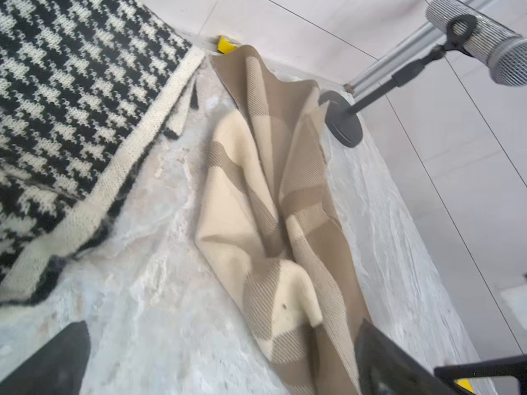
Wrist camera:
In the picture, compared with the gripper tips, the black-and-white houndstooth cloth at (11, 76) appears higher.
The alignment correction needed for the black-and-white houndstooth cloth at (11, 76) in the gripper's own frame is 155 millimeters left and 51 millimeters up.
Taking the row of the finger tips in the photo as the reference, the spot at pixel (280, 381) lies below it.
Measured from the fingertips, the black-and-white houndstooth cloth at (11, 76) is 222 millimeters away.
